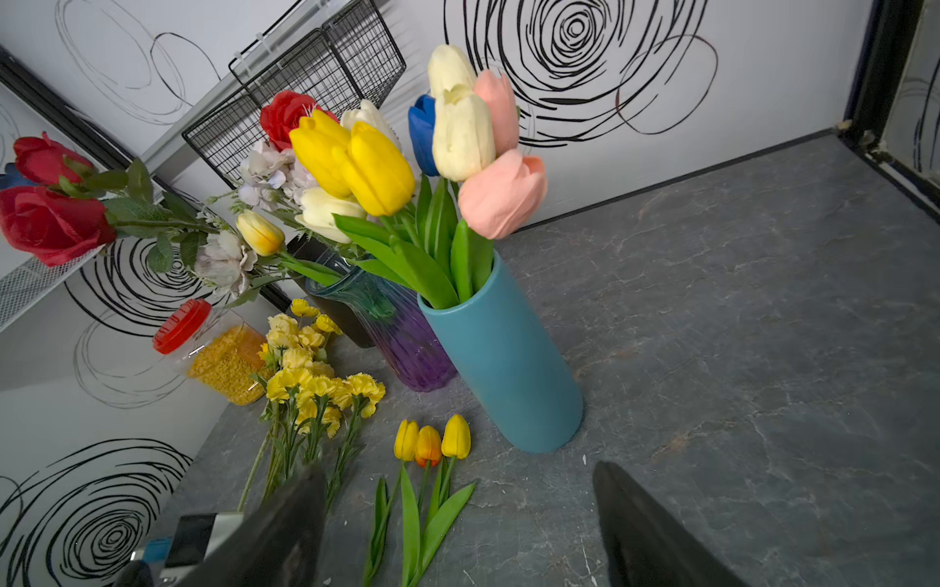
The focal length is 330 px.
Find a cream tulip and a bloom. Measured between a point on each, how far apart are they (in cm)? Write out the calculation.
Cream tulip: at (318, 204), depth ~ 20.7 cm
Bloom: at (501, 196), depth ~ 15.9 cm
Offset across the image ~ 11.0 cm
Depth offset = 20.7 - 15.9 = 4.8 cm
Straight-line distance = sqrt(offset across the image**2 + depth offset**2) = sqrt(11.0**2 + 4.8**2) = 12.0 cm
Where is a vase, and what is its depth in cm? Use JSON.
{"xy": [497, 343], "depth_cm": 24.9}
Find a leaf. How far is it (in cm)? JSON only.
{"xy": [161, 251], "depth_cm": 31.4}
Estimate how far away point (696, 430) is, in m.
0.301
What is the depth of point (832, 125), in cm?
45.2
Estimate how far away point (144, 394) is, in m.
0.677
